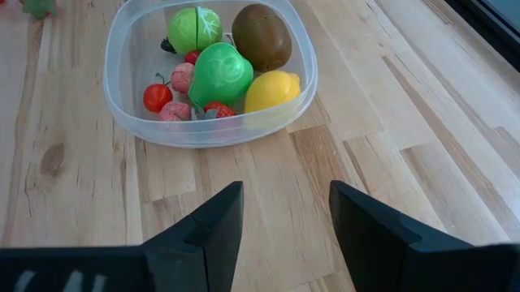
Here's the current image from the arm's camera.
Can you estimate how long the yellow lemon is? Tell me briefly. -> The real-world length of the yellow lemon comes to approximately 1.8 in.
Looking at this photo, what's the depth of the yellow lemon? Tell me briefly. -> The yellow lemon sits 8.1 in from the camera.
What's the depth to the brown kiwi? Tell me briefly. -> The z-distance from the camera to the brown kiwi is 8.9 in.
